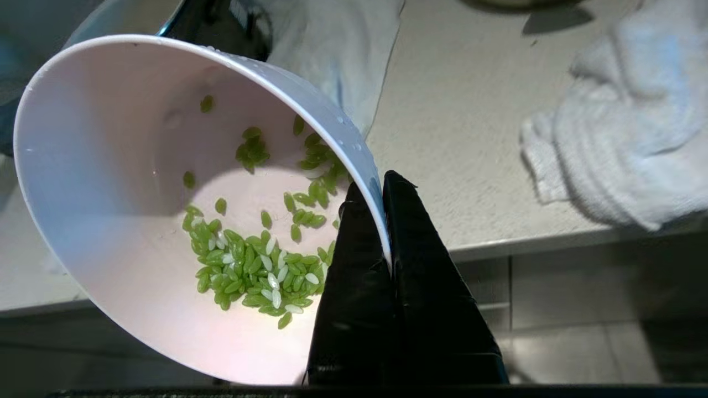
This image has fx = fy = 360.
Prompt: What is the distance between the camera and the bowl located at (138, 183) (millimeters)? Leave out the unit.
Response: 169

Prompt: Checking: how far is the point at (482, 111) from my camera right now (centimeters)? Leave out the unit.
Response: 39.4

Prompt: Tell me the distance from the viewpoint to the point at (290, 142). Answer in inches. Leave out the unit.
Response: 6.1

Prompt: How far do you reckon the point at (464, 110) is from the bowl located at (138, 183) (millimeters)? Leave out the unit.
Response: 341

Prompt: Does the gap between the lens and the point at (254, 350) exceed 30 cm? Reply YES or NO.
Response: NO

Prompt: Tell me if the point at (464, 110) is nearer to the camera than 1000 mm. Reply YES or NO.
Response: YES

